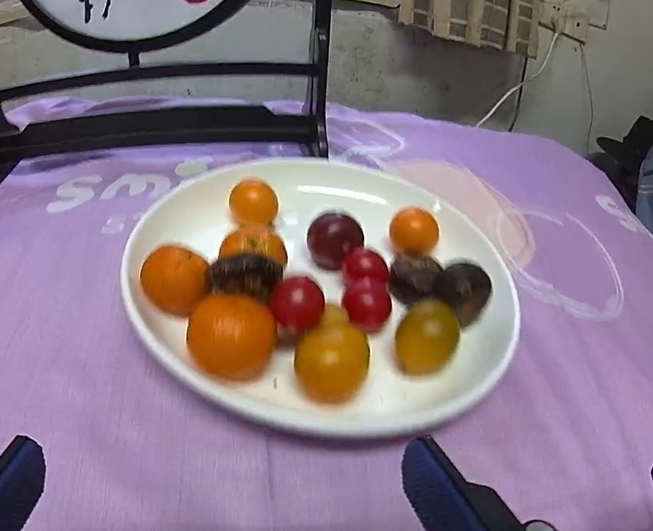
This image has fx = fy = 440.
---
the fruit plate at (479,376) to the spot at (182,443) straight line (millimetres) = 161
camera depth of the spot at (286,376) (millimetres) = 229
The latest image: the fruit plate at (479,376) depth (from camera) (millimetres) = 228
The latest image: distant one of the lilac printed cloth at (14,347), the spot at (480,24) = spot at (480,24)
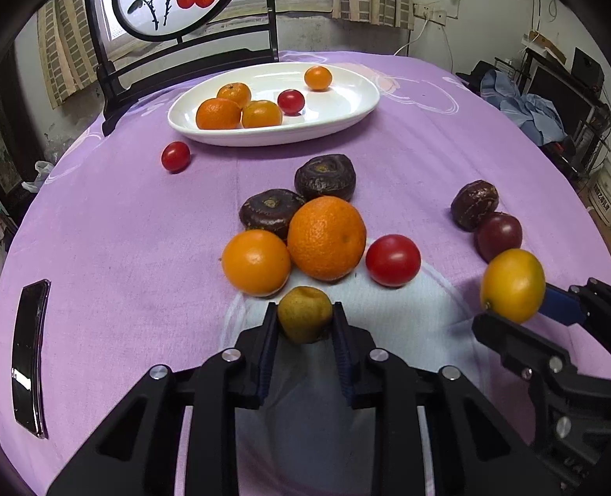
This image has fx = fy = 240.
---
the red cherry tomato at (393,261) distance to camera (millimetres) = 120
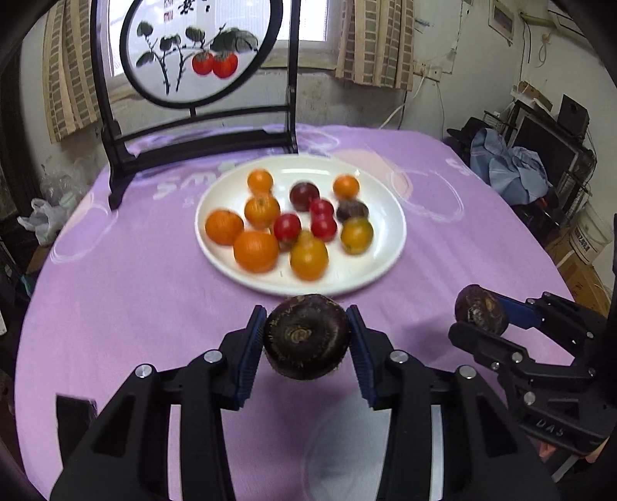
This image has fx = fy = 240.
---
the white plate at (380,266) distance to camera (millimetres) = 224
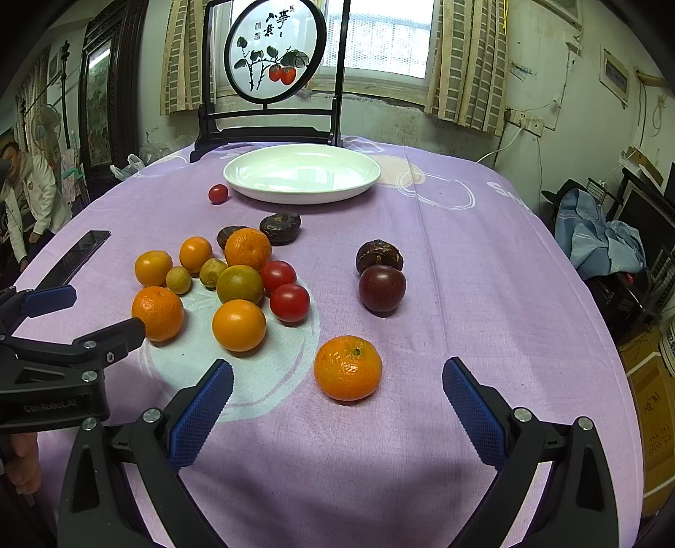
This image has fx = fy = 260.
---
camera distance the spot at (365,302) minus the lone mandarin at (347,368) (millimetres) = 65
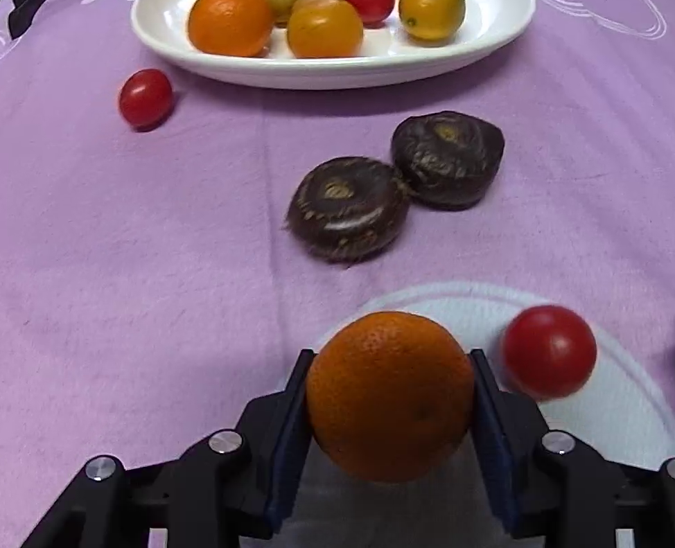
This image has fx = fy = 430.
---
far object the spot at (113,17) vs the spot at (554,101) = spot at (113,17)
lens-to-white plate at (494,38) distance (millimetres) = 168
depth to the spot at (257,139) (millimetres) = 184
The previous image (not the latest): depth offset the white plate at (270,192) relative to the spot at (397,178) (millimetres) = -136
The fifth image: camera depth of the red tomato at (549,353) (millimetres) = 113
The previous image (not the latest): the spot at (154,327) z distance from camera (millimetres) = 155
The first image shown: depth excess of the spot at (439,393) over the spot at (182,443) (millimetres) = 37
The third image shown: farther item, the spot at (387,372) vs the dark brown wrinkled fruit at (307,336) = dark brown wrinkled fruit at (307,336)
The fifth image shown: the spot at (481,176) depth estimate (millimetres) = 145
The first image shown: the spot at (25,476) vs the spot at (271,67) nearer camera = spot at (25,476)
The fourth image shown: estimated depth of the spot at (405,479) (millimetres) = 119
